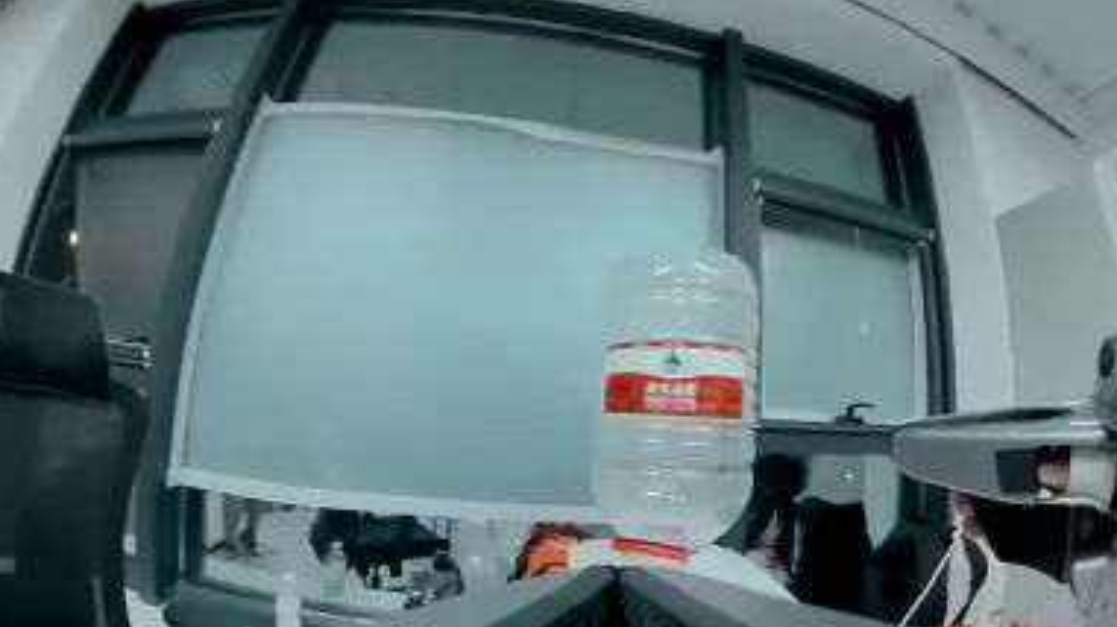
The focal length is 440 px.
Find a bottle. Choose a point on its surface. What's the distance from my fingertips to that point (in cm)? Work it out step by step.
Where the fingertips would meet: at (637, 562), depth: about 11.0 cm
Bottle: at (675, 443), depth: about 55.5 cm
Forward = object depth - fingertip depth = 55.5 - 11.0 = 44.5 cm
Right of the fingertips: about 7.9 cm
Down from the fingertips: about 5.5 cm
Distance = sqrt(forward^2 + right^2 + down^2) = sqrt(44.5^2 + 7.9^2 + 5.5^2) = 45.5 cm
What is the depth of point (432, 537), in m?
1.181
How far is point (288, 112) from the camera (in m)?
1.151
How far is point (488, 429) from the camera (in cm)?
116.7
